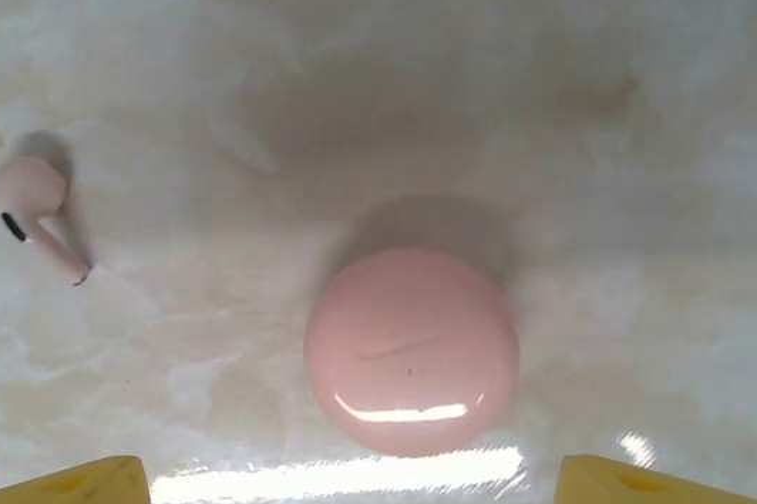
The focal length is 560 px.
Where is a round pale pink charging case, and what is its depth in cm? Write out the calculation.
Location: (410, 338)
Opposite edges: (305, 351), (517, 351)
Apparent size = 517 - 305 = 212 px
Physical size ≈ 4.8 cm
Distance = focal length × physical size / apparent size = 560 × 4.8 / 212 = 12.7 cm
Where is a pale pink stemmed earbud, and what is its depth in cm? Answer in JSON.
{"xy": [27, 187], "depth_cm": 13.3}
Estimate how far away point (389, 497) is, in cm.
15.2
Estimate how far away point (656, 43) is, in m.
0.123
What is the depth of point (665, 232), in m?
0.131
